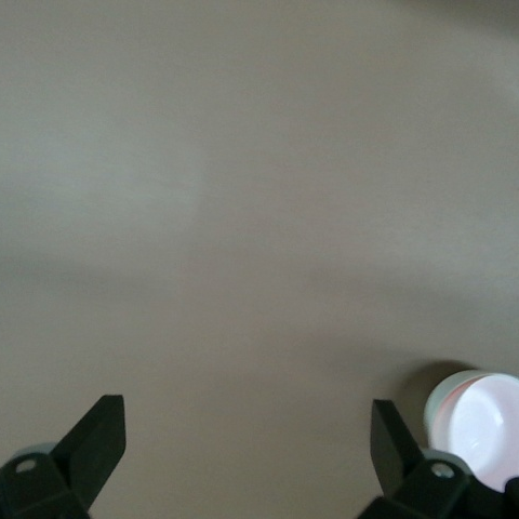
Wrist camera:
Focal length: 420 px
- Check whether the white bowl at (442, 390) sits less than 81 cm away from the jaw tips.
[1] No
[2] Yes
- 2
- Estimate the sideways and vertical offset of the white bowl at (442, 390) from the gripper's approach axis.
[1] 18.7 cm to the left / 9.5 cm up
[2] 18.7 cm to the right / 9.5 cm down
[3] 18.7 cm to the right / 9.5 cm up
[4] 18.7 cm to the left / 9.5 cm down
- 2
